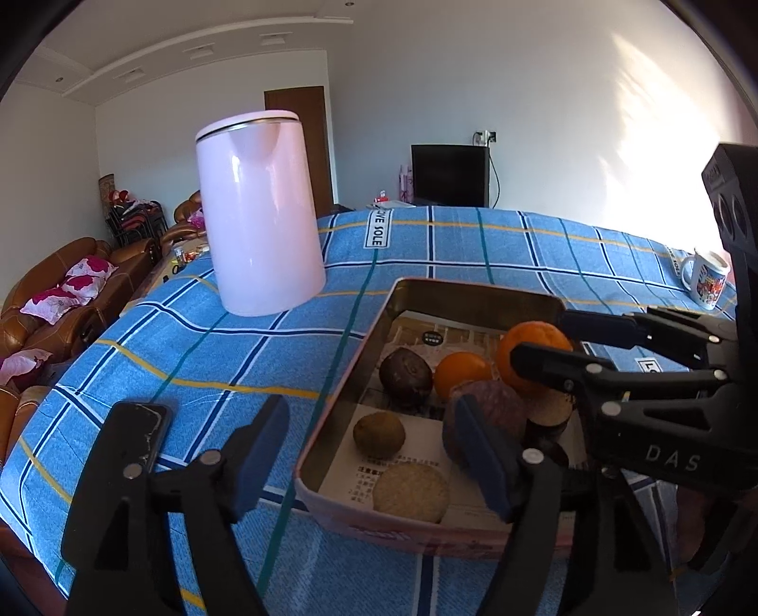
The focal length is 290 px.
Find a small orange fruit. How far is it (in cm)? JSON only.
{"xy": [462, 366], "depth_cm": 17.2}
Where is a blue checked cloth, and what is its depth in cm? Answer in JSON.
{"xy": [177, 349], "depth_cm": 24.6}
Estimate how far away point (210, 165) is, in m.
0.218
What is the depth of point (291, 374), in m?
0.217
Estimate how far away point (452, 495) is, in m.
0.131
